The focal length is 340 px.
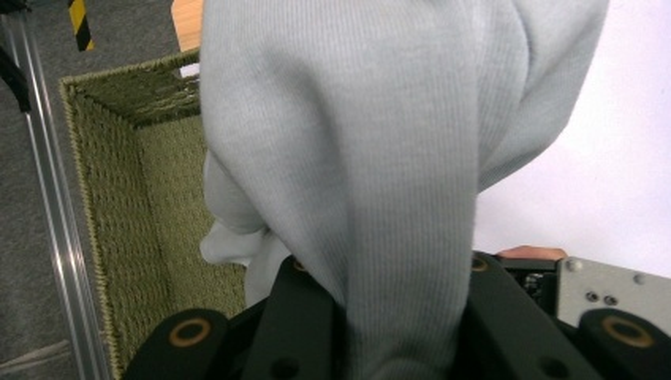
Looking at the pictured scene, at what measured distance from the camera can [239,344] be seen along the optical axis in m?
0.071

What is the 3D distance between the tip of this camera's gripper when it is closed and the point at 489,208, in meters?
0.353

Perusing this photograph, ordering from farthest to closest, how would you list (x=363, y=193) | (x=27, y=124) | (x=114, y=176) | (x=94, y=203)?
(x=27, y=124) → (x=114, y=176) → (x=94, y=203) → (x=363, y=193)

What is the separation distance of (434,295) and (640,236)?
495 mm

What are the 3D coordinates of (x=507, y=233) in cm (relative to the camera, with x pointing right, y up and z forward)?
(20.8, -5.2, 41.5)

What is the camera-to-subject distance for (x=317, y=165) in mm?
66

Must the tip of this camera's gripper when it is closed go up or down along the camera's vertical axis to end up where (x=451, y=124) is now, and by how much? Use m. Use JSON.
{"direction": "up", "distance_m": 0.018}

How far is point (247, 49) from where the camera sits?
64 millimetres

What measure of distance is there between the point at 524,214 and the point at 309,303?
42.0 cm

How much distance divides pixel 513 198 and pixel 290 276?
41.0 cm

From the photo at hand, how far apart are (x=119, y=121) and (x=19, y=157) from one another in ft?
3.444

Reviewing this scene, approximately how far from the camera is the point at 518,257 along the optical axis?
22.6cm

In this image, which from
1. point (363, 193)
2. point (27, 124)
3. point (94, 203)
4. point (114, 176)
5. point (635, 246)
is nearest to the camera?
point (363, 193)

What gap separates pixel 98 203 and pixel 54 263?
1027 mm

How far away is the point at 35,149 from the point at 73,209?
0.237m

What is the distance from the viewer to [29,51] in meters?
1.110

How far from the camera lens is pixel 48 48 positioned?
114.6cm

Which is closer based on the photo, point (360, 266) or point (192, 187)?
point (360, 266)

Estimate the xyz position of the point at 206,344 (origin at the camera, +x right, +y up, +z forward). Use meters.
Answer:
(-0.023, -0.027, 0.060)

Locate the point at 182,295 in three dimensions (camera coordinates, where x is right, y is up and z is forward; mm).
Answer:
(-182, -125, 407)

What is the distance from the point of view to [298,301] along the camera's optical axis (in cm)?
6.9

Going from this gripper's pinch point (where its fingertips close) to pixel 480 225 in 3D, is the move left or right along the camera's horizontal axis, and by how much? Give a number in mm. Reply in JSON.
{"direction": "right", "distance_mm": 166}

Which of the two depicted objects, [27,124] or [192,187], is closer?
[192,187]

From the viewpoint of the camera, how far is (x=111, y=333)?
0.296 m

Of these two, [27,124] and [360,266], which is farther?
[27,124]

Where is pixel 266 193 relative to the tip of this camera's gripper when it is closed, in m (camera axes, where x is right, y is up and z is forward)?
(-0.023, 0.007, -0.045)

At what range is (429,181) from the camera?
5.8 cm
